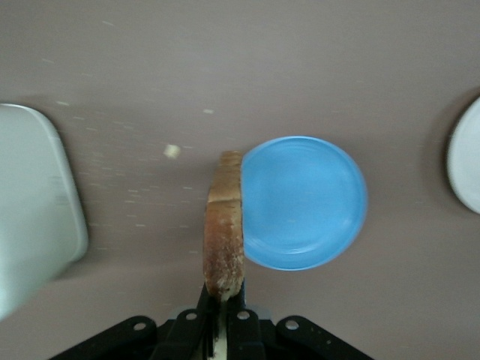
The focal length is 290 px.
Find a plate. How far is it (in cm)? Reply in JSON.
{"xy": [304, 189], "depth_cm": 41.9}
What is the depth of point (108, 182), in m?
0.417
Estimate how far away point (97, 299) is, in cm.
46.6
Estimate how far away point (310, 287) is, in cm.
46.8
